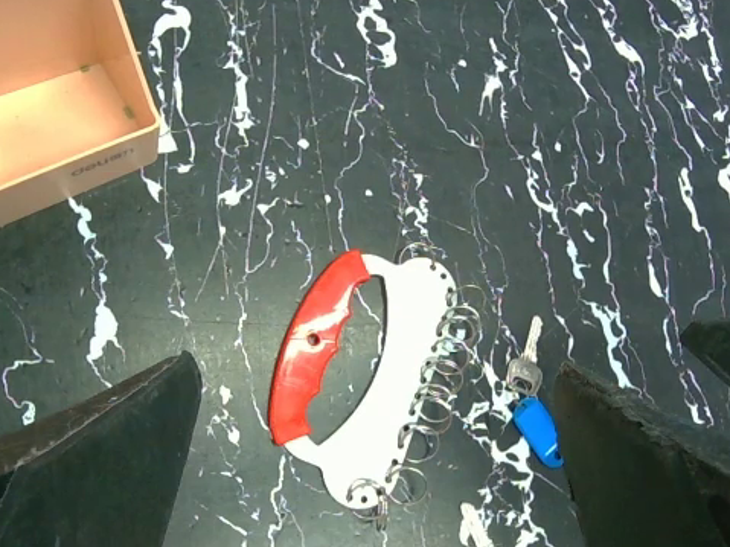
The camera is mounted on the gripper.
Relative to the camera, point column 560, row 357 sits at a depth of 0.390 metres.
The estimated depth of point column 311, row 459 from the camera is 0.318 metres.
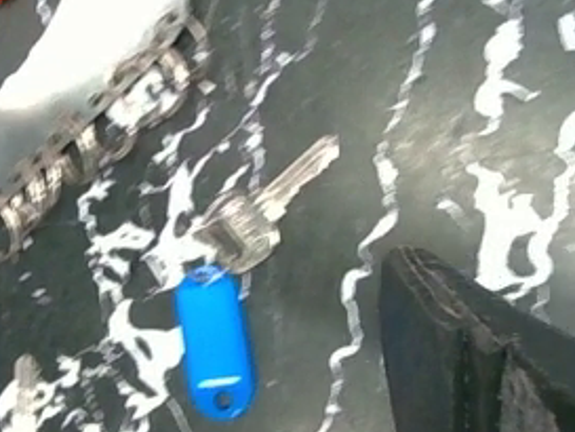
Relative to the camera, point column 110, row 306 sits at a depth of 0.278 metres.
The estimated depth of point column 569, row 327 from the camera is 0.247 metres.
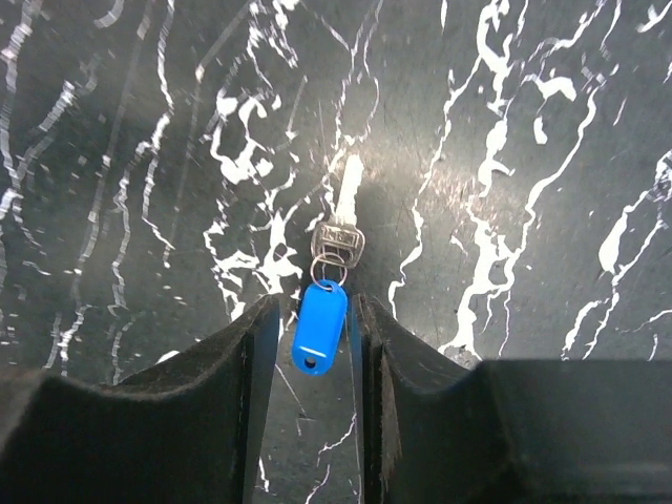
Relative to the camera, point column 545, row 228 sits at a depth of 0.194 metres.
The estimated depth of point column 366, row 165 from the camera is 0.195 metres.
